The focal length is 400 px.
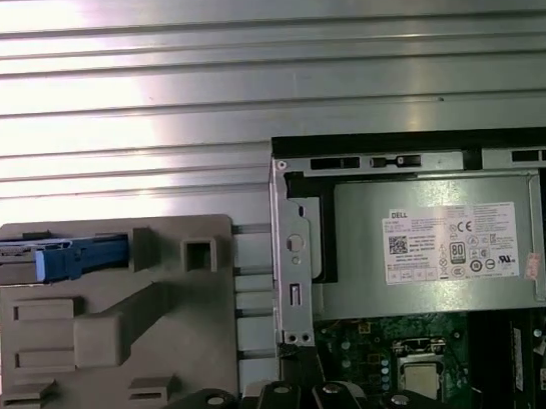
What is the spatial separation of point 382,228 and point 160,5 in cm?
31.5

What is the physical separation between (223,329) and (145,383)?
8.3 cm

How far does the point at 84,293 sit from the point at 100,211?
78mm

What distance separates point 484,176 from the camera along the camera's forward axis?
0.22 meters

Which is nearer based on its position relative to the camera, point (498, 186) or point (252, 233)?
point (498, 186)

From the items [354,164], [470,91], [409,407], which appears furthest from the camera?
[470,91]

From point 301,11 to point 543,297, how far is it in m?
0.32

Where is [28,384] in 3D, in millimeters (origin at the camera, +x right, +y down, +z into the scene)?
(-223, 164, 358)

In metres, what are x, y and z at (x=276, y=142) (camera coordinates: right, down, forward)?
(0.002, -0.033, 0.209)

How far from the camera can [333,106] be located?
1.265 ft

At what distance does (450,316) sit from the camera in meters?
0.36

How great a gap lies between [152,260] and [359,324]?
198 mm

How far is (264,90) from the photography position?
1.263 feet

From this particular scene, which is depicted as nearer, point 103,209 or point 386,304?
point 386,304

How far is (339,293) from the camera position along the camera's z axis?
0.722 feet

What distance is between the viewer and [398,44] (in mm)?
389

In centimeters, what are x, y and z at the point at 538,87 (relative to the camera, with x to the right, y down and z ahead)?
(26.5, -11.7, 39.0)

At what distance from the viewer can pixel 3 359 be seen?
1.193ft

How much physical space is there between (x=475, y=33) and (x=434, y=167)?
0.26 m

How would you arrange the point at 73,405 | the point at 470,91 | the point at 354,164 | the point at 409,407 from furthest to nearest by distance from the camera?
the point at 470,91 > the point at 73,405 > the point at 354,164 > the point at 409,407

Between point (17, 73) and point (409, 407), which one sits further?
point (17, 73)

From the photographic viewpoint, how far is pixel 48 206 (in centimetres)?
37.8

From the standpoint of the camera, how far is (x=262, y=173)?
38.2 centimetres
